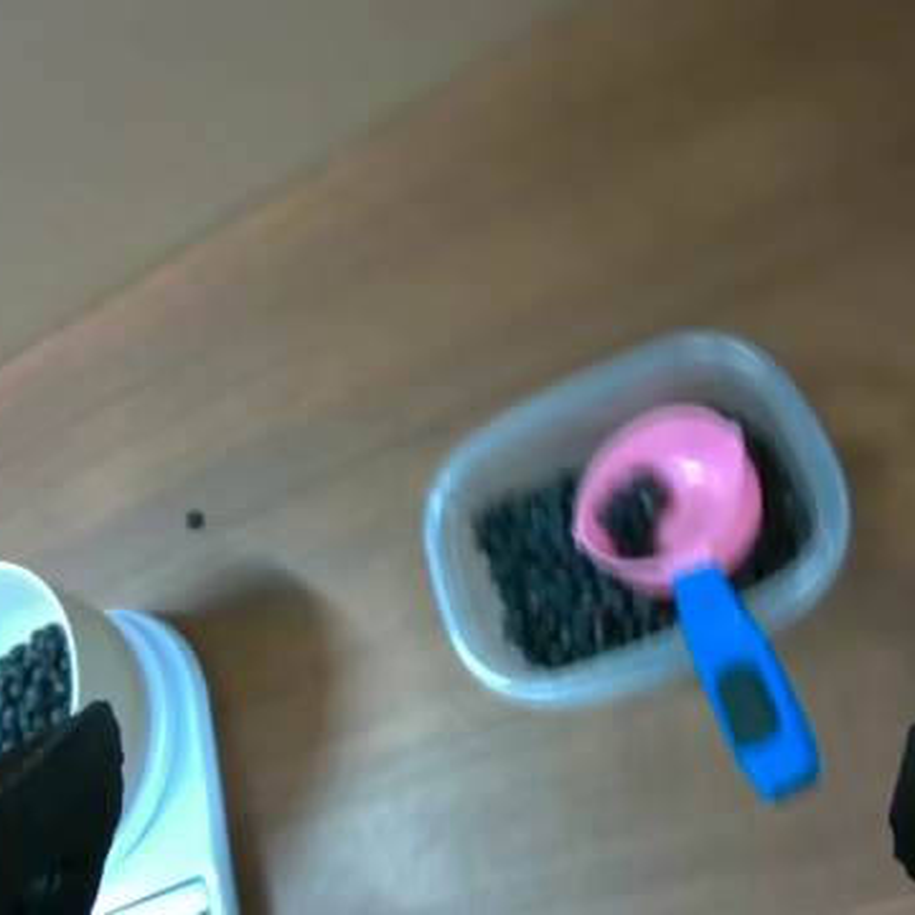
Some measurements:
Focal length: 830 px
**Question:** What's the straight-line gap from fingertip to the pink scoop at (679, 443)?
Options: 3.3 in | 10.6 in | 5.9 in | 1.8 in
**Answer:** 10.6 in

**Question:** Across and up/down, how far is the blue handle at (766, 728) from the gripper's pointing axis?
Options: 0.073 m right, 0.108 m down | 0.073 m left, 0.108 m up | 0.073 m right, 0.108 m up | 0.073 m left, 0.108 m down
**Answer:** 0.073 m right, 0.108 m down

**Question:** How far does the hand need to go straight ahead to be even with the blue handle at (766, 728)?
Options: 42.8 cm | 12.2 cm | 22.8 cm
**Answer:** 12.2 cm

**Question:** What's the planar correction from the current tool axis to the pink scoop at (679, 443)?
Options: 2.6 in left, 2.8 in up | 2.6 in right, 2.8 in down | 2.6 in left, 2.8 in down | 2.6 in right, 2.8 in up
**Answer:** 2.6 in right, 2.8 in down

